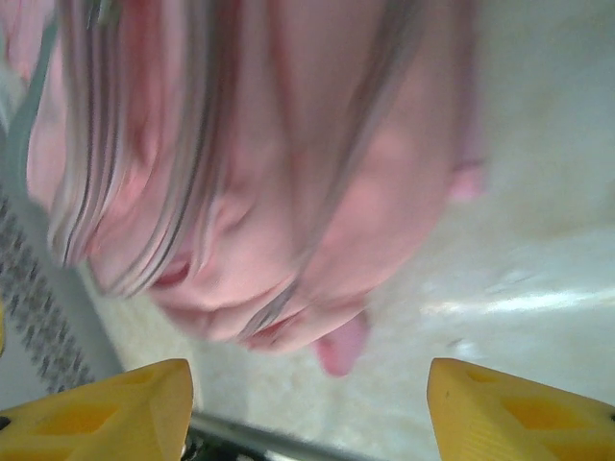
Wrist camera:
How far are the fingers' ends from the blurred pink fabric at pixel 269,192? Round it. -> 7 cm, roughly.
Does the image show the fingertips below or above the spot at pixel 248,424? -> The fingertips appear above the spot at pixel 248,424 in the image.
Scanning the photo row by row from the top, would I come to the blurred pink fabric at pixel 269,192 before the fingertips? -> Yes.
